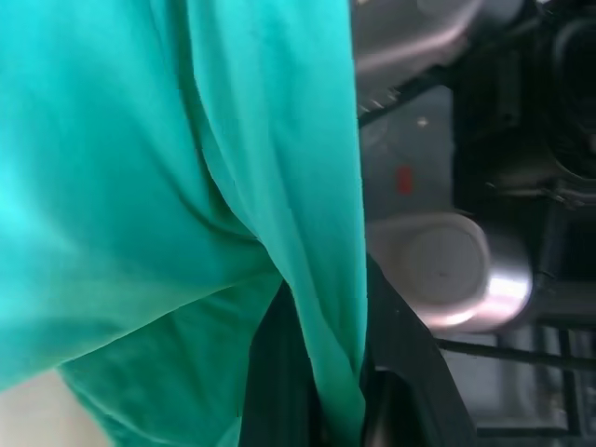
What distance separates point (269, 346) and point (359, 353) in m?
0.015

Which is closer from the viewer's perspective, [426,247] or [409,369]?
[409,369]

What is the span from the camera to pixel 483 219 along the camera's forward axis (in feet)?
0.896

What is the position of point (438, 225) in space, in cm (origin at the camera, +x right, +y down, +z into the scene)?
(10.5, 0.0, 27.7)

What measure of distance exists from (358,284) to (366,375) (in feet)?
0.049

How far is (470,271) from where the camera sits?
0.269 m

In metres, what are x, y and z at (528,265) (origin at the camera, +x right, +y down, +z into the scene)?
(0.168, 0.030, 0.266)

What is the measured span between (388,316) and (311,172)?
0.094 feet

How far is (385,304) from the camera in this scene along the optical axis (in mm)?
66

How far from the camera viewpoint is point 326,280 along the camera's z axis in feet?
0.209

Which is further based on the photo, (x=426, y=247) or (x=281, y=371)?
(x=426, y=247)

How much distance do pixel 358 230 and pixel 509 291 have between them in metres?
0.254

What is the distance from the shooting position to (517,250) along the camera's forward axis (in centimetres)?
26.6

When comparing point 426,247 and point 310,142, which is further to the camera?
point 426,247

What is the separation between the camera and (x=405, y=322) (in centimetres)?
6.4

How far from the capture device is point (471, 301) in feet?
0.882

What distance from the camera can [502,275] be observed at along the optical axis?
0.265 meters

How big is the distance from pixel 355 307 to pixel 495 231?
0.246 m

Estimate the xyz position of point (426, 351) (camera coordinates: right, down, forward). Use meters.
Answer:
(0.021, 0.021, 0.061)

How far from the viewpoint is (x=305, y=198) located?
0.064m
